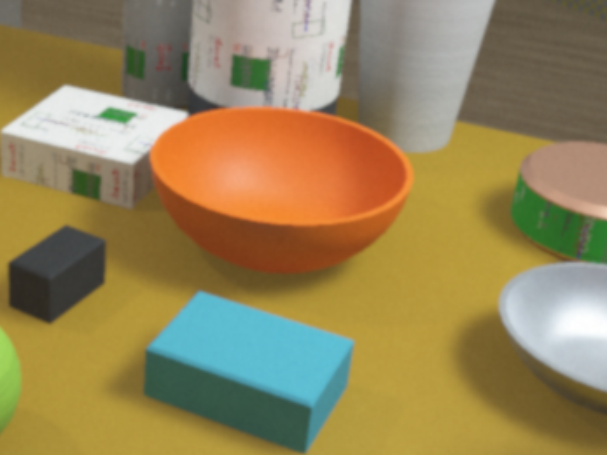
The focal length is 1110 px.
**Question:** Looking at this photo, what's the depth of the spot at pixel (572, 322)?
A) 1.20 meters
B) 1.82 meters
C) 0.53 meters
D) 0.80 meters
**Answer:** C) 0.53 meters

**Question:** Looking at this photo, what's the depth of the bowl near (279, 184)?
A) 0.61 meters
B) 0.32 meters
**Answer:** A) 0.61 meters

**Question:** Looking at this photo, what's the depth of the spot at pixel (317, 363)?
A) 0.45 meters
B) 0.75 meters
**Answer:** A) 0.45 meters

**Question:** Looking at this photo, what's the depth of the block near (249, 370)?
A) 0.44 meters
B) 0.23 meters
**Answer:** A) 0.44 meters

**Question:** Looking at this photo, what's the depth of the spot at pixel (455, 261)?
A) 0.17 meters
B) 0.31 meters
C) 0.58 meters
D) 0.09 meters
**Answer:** C) 0.58 meters

